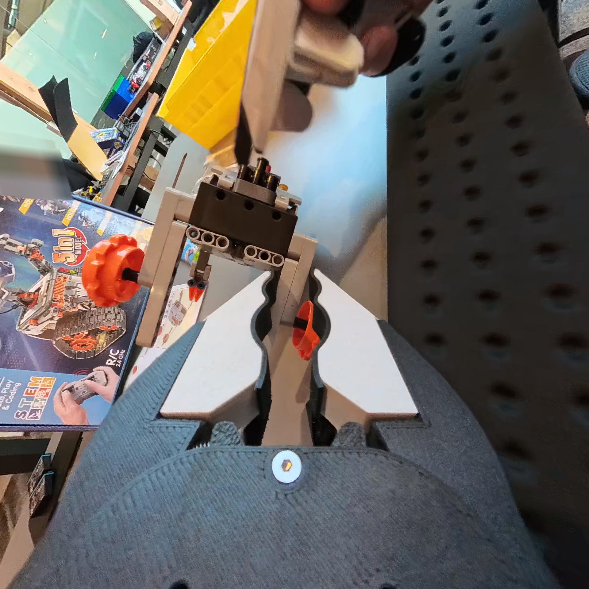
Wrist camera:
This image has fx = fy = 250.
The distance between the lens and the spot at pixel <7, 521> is 2.58 m.
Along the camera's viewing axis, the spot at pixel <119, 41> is 4.04 m out.
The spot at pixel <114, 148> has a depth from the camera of 1.90 m.
